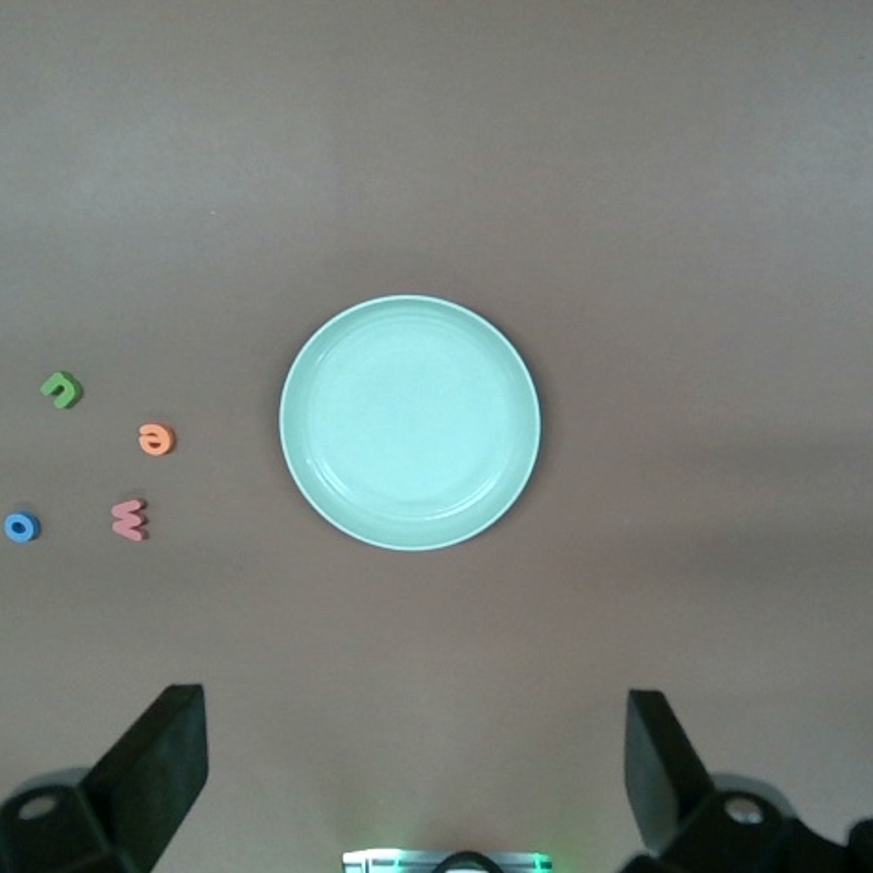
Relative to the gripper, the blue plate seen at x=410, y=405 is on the left.
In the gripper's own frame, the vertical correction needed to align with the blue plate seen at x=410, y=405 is 0.045 meters up.
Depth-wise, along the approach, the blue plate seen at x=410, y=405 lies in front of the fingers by 0.402 meters.
